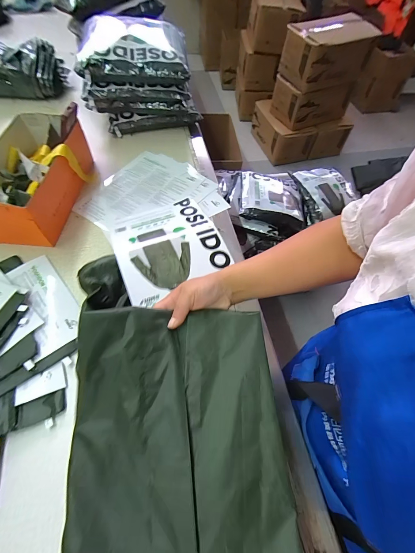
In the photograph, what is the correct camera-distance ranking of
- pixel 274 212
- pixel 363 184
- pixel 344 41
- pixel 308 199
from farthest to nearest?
pixel 363 184, pixel 344 41, pixel 308 199, pixel 274 212

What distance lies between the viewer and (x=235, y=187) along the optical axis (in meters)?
1.10

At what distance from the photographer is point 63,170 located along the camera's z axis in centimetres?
56.8

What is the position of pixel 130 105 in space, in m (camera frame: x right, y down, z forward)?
(-0.213, -0.477, 0.731)

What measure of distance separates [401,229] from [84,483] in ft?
1.25

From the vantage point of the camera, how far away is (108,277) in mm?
483

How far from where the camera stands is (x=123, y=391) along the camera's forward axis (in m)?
0.31

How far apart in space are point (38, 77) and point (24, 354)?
86.3 centimetres

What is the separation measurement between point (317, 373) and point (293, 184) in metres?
0.97

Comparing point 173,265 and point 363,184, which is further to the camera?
point 363,184

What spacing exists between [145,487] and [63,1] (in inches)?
44.16

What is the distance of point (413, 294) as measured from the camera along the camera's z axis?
0.18m

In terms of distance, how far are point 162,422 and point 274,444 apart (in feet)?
0.43

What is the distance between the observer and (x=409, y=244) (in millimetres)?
187

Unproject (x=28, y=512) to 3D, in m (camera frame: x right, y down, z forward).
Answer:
(-0.242, 0.320, 0.356)

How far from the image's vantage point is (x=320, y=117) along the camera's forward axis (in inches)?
87.84

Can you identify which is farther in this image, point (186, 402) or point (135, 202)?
point (135, 202)

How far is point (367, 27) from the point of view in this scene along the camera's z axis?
6.380ft

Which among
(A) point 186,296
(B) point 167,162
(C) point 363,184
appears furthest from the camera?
(C) point 363,184

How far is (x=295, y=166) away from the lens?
2326 millimetres

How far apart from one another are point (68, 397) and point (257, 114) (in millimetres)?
2669

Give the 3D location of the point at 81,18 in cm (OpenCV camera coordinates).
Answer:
(-37.6, -77.3, 78.6)

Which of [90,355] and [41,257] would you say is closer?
[90,355]
